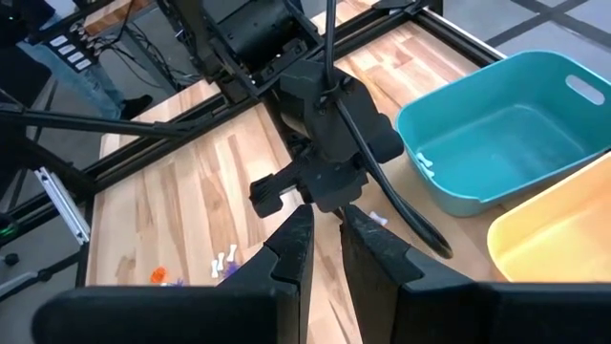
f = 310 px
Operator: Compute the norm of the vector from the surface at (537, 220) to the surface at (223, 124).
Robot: 51.8 cm
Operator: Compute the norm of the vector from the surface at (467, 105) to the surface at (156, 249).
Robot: 50.7 cm
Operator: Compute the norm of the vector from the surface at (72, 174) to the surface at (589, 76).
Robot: 80.1 cm
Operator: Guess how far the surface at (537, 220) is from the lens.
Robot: 30.1 cm
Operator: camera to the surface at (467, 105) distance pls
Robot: 40.2 cm
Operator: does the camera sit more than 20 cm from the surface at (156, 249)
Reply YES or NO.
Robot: YES
